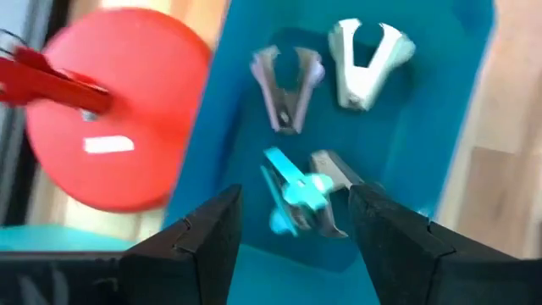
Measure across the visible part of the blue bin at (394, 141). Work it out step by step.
Actual span: about 12.6 cm
Edges: (202, 103), (445, 178)
Span in pixels = sqrt((445 - 202)^2 + (178 - 103)^2) = 254 px
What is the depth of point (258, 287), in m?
0.162
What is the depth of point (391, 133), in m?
0.191
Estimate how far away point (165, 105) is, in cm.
18.4
